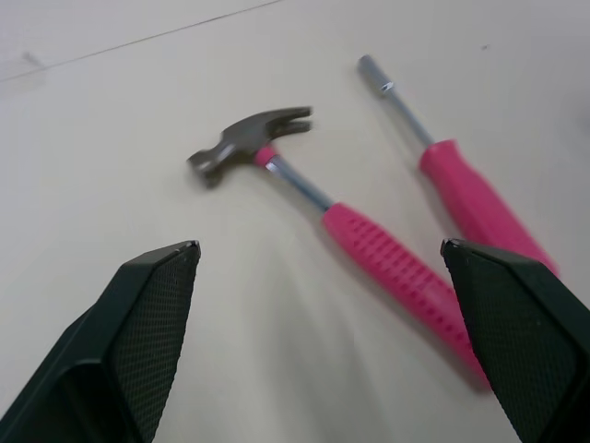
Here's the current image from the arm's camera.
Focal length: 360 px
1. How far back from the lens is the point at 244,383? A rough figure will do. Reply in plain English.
5 inches.
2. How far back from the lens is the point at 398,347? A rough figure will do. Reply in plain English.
6 inches.
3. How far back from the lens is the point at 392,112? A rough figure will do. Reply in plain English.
8 inches.
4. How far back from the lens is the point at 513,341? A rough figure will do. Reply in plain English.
3 inches.
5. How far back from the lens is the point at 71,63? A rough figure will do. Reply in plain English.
11 inches.
